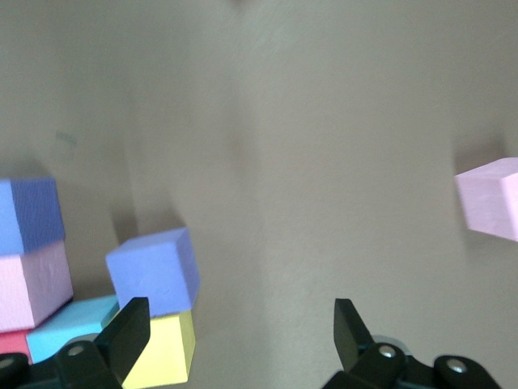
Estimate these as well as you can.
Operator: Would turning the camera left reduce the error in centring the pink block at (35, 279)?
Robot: Yes.
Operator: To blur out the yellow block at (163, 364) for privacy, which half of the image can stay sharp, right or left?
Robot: Right.
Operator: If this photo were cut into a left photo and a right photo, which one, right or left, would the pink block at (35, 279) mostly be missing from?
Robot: Right.
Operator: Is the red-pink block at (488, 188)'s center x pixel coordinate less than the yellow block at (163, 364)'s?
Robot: No.
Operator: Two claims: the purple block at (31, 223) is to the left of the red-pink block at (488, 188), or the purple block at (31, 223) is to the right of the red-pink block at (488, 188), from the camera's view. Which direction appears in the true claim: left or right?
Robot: Left.
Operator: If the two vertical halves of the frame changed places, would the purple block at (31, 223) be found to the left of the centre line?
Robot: No.
